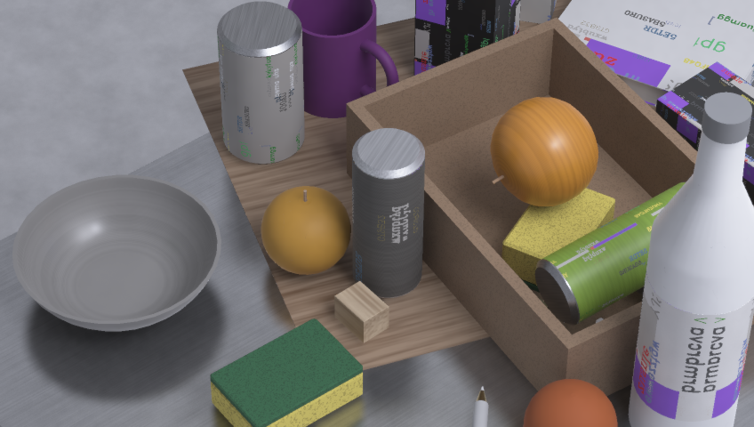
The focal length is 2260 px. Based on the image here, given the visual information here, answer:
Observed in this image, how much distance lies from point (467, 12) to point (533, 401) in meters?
0.384

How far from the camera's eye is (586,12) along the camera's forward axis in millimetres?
1923

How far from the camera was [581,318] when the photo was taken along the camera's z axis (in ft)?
5.292

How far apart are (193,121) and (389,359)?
1.283 metres

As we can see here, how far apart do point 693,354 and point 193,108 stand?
148.7 cm

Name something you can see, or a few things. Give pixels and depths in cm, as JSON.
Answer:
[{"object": "bowl", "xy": [116, 252], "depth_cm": 174.5}, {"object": "can", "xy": [600, 263], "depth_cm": 160.7}]

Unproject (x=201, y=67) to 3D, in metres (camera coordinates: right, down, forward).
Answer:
(-0.148, -0.123, 1.904)

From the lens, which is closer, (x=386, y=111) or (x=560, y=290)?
(x=560, y=290)

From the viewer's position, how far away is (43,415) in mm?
1634

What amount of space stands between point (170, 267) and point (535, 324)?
0.985 ft

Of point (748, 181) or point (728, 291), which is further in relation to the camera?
point (748, 181)

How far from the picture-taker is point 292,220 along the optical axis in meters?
1.692

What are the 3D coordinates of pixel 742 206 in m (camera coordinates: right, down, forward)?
(0.238, -0.004, 1.468)

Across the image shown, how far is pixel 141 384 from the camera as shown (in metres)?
1.655

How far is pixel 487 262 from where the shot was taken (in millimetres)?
1643

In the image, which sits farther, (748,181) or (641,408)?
(748,181)

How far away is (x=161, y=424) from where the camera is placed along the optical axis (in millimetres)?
1628

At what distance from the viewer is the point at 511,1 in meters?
1.854
